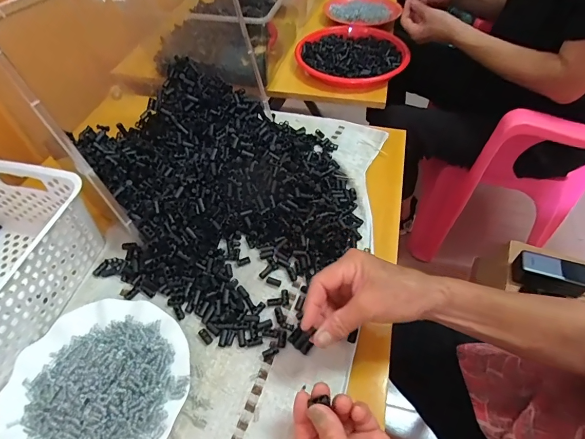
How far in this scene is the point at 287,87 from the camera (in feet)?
2.514

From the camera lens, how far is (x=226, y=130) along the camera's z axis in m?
0.558

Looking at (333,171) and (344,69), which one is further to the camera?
(344,69)

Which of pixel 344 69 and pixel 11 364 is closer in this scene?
pixel 11 364

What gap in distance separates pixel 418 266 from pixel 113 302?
86.9cm

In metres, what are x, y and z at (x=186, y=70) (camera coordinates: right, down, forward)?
(-0.170, -0.238, 0.585)

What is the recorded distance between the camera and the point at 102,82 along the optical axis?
86.4cm

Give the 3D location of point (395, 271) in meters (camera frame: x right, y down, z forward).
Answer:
(0.096, 0.049, 0.339)

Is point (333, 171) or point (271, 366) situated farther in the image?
point (333, 171)

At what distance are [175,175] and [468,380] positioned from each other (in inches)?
18.35

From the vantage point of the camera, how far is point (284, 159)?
0.531 m

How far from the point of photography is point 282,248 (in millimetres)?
488

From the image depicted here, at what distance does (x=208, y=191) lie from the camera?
0.498 meters

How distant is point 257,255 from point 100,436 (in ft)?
0.824

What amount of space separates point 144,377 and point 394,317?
25.7 centimetres

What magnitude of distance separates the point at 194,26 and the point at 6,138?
436mm

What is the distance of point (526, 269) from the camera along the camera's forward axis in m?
0.727

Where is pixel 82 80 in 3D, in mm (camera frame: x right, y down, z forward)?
(-480, -317, 843)

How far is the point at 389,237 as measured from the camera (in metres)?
0.800

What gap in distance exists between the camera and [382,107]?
703 mm

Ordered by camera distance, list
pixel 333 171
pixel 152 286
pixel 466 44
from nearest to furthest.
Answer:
1. pixel 152 286
2. pixel 333 171
3. pixel 466 44

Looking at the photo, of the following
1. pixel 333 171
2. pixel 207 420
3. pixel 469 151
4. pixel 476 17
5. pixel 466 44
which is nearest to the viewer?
pixel 207 420

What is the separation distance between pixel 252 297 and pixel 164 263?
11.9 cm
